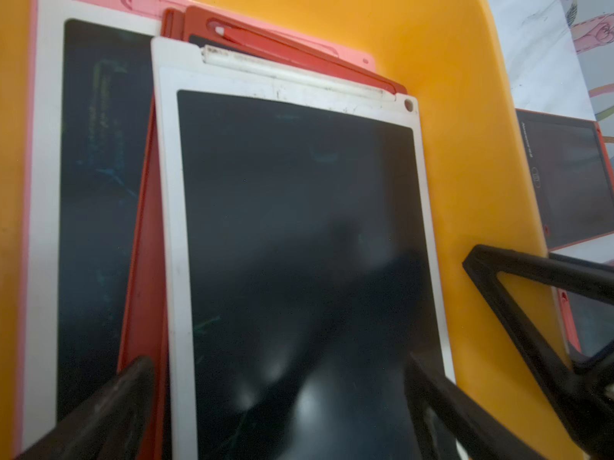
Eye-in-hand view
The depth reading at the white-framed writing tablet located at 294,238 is 115mm.
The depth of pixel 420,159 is 163mm.
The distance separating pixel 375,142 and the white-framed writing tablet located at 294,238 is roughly 73mm.
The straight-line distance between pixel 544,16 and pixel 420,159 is 406mm.
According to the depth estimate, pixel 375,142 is 147mm from the camera.
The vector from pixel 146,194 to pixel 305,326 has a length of 84mm.
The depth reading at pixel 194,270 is 91mm.
